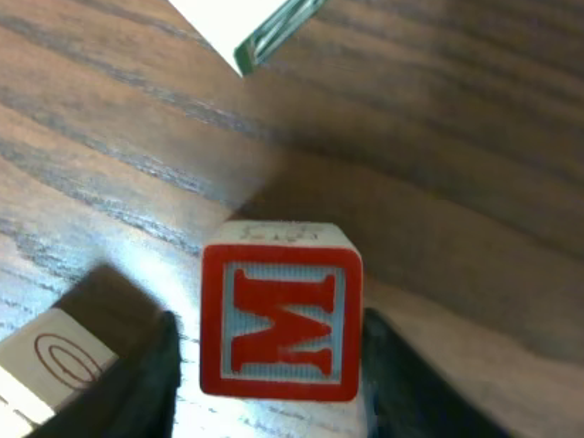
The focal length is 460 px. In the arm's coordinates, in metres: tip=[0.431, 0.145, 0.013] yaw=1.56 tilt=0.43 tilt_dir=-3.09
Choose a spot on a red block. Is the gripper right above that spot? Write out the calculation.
Red block: pixel (282, 267)
Where the gripper would land: (259, 349)
Offset right in the picture ≈ 0.005 m
Offset up in the picture ≈ 0.019 m
Picture right, in the arm's axes = (cos(yaw), sin(yaw)) = (cos(1.56), sin(1.56)) = (0.011, 1.000)
Picture up, in the arm's axes = (-sin(yaw), cos(yaw)) = (-1.000, 0.011)
Move = offset right × picture right + offset up × picture up = 0.005 × (0.011, 1.000) + 0.019 × (-1.000, 0.011) = (-0.019, 0.005) m
Target = tip + move = (0.431, 0.145) + (-0.019, 0.005) = (0.412, 0.150) m
Length of the move = √((-0.019)² + 0.005²) = 0.01965 m
Lined up (within 0.02 m)? 0.01965 < 0.02, so yes
